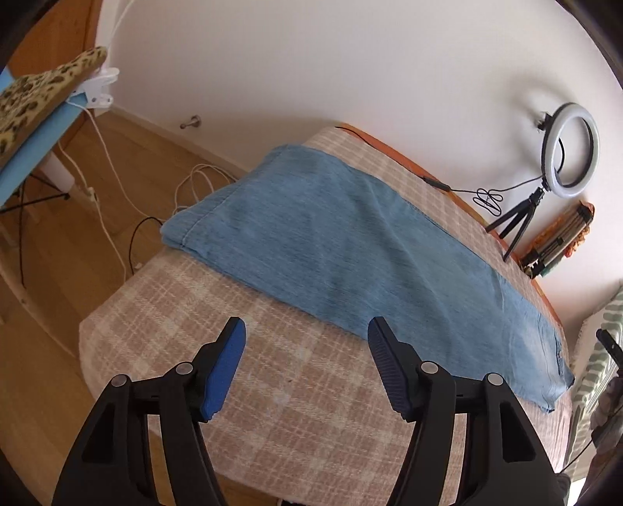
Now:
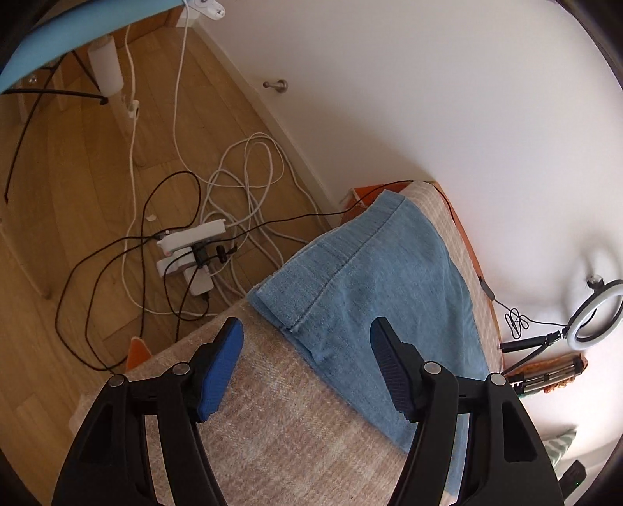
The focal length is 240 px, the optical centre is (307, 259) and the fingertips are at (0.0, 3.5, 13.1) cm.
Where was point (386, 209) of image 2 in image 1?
[268, 160]
